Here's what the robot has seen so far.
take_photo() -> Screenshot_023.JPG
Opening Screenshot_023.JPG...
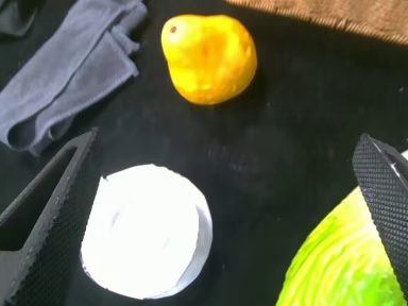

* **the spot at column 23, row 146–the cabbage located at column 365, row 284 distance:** 30 centimeters
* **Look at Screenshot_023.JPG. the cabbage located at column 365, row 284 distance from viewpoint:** 18 centimeters
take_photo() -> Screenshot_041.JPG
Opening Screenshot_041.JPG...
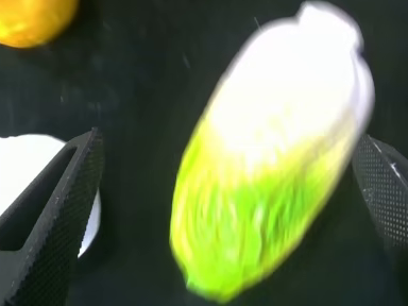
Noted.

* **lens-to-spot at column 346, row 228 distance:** 23 centimeters
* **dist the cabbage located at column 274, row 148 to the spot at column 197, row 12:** 12 centimeters
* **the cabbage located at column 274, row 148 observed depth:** 18 centimeters
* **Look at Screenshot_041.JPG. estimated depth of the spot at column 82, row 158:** 11 centimeters
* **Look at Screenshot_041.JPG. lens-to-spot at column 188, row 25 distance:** 24 centimeters
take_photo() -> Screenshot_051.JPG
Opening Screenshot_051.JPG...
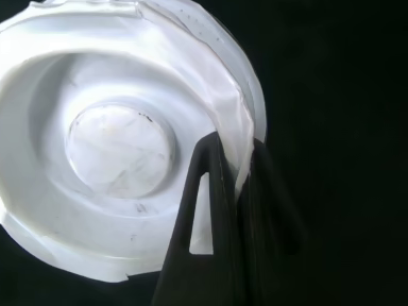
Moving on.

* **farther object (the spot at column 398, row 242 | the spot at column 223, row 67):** the spot at column 398, row 242
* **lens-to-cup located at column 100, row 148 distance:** 13 centimeters
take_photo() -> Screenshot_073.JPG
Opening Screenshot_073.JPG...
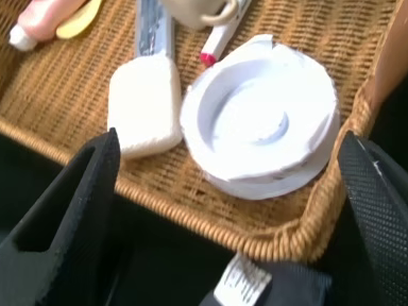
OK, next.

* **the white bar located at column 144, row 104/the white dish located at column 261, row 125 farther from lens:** the white bar
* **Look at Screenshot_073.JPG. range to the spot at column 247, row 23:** 30 centimeters
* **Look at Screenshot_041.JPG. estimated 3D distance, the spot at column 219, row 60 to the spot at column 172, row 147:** 7 centimeters
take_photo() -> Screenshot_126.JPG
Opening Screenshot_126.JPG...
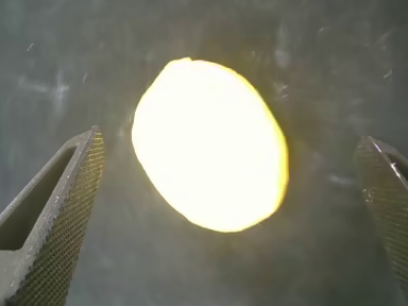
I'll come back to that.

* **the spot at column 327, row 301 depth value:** 21 centimeters
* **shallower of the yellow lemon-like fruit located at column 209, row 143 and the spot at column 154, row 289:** the yellow lemon-like fruit located at column 209, row 143
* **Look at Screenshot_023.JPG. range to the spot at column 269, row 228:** 26 centimeters
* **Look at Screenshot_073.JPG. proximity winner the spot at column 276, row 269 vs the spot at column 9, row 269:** the spot at column 9, row 269
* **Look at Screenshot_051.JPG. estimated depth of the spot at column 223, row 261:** 7 centimeters
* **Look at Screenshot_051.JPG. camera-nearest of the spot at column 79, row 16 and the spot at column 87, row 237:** the spot at column 79, row 16
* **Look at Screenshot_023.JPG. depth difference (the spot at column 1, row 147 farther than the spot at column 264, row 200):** 10 centimeters
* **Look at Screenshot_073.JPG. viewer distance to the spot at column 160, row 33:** 30 centimeters
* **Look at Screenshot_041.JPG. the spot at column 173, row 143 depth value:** 25 centimeters
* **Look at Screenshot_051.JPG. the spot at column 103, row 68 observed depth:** 12 centimeters
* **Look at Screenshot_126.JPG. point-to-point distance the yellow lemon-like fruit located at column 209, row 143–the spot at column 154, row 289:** 13 centimeters
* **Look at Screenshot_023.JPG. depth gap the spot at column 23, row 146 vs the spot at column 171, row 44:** 8 centimeters
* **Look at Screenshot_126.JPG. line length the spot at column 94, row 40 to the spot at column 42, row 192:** 10 centimeters
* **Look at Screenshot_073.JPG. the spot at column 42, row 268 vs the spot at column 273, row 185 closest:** the spot at column 42, row 268
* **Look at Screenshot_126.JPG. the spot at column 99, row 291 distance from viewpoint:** 23 centimeters
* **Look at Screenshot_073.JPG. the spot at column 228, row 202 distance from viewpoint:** 24 centimeters
